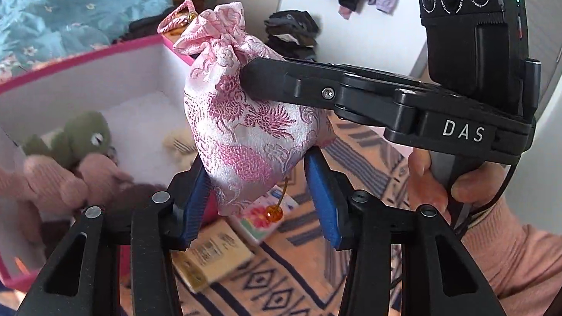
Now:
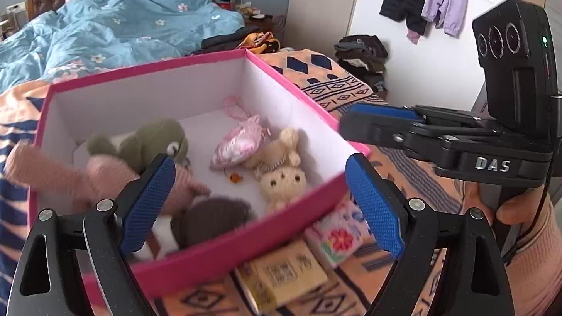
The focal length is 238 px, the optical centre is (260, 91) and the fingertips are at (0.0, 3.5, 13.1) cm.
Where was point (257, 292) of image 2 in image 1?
[187, 271]
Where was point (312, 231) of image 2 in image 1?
[232, 210]
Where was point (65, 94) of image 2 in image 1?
[0, 97]
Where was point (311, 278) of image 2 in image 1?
[236, 255]
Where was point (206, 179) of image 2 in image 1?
[130, 166]
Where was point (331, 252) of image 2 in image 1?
[252, 229]
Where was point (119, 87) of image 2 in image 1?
[49, 83]
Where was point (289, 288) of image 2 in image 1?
[216, 265]
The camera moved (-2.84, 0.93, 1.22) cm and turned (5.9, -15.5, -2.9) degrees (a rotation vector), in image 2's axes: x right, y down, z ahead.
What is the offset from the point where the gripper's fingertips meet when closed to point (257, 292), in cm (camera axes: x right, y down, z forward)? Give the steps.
Same point in image 1: (187, 271)
Lens distortion: too large to triangulate
Depth ≈ 15.0 cm
Right of the camera ≈ -0.3 cm
Down from the camera ≈ 17.2 cm
From the fingertips = (right, down, depth) - fingertips = (-0.3, 17.2, 15.0) - (0.0, 3.5, 13.1) = (-0.3, 13.7, 1.9) cm
If I closed now, would that point be between the fingertips? no
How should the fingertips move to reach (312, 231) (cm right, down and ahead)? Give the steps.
Same point in image 1: (232, 210)
Lens distortion: too large to triangulate
Depth ≈ 20.9 cm
Right of the camera ≈ 5.3 cm
Down from the camera ≈ 14.2 cm
From the fingertips = (right, down, depth) - fingertips = (5.3, 14.2, 20.9) - (0.0, 3.5, 13.1) = (5.3, 10.7, 7.8) cm
If I closed now, would that point be between the fingertips? no
